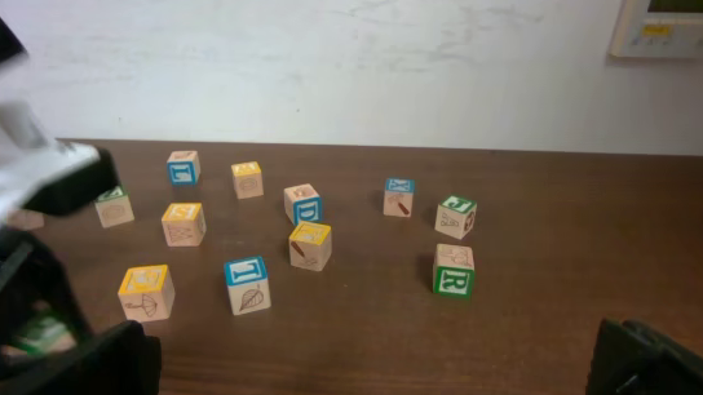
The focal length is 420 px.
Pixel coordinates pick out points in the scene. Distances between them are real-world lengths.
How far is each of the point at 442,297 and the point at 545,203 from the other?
22.5 cm

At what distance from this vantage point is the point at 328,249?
391 mm

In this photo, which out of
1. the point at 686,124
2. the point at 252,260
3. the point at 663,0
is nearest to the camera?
the point at 252,260

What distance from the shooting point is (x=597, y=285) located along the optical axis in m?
0.37

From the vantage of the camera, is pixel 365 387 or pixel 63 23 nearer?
pixel 365 387

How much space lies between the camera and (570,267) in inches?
15.50

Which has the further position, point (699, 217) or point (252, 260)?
point (699, 217)

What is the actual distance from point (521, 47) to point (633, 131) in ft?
0.75

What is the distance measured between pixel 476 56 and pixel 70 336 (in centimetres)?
53.9

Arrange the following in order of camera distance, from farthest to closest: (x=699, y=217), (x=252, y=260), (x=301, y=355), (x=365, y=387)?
(x=699, y=217)
(x=252, y=260)
(x=301, y=355)
(x=365, y=387)

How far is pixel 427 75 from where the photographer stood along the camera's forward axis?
581 mm

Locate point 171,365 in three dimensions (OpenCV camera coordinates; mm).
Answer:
(-125, 117, 291)

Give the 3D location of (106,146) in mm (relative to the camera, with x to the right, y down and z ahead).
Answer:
(-360, -75, 614)

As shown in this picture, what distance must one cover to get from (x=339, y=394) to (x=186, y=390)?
0.10 m

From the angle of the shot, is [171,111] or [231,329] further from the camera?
[171,111]

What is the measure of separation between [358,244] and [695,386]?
0.36 meters

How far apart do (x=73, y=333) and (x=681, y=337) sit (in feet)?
1.38

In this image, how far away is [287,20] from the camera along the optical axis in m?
0.55

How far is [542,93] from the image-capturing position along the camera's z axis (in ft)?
1.94

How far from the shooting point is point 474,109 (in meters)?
0.60

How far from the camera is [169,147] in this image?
0.61m

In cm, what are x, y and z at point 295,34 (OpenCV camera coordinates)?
(-7.5, -21.7, 55.5)

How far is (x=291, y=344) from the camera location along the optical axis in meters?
0.31
